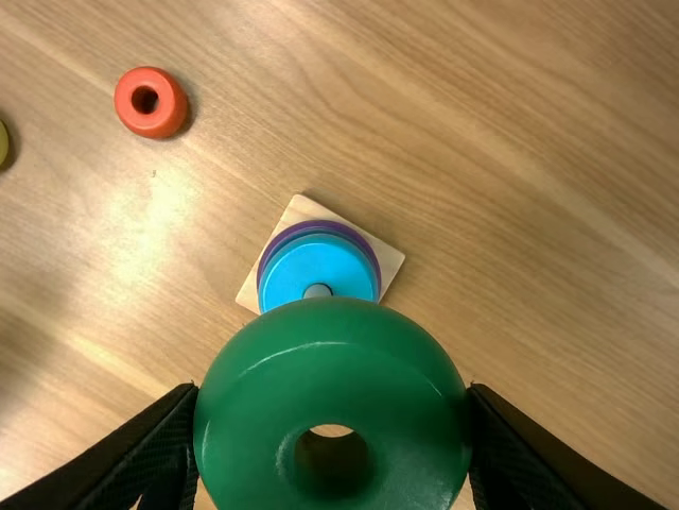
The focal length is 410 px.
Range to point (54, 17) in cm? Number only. 26.3
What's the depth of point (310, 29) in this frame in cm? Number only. 26.8
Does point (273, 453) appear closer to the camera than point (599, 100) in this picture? yes
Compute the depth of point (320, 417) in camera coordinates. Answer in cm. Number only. 7.8
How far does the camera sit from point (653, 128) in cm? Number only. 28.3
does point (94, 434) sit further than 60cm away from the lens no
